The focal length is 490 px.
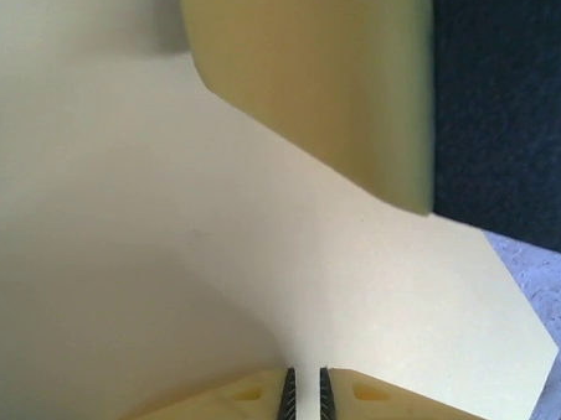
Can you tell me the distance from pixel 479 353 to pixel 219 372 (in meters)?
0.09

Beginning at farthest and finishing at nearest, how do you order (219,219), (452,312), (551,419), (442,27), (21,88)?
(551,419), (452,312), (219,219), (21,88), (442,27)

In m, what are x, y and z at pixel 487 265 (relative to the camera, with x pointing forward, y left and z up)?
(0.145, -0.063, -0.017)

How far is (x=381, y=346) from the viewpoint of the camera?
0.380 feet

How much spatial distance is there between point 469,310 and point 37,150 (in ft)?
0.40

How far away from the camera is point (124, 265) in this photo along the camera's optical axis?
0.08 m

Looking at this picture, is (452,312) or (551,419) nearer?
(452,312)

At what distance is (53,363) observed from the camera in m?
0.07

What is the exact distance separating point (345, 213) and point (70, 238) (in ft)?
0.18

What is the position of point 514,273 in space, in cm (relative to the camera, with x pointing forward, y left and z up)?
(15.7, -7.7, -2.1)

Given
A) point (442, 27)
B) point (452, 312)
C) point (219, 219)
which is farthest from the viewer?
point (452, 312)

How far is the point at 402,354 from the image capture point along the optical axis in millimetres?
122

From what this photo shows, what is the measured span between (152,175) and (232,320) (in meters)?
0.03

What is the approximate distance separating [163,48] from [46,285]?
39 mm

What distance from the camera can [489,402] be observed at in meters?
0.15

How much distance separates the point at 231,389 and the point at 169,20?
0.06 metres

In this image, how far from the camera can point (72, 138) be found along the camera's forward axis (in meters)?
0.07

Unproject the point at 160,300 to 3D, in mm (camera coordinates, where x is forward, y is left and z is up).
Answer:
(80, 19, -15)

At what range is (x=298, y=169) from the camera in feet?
0.31

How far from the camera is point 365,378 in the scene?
82 millimetres

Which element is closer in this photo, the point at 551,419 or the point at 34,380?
the point at 34,380

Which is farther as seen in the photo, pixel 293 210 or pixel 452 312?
pixel 452 312

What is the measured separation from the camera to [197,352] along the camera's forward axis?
0.09 metres
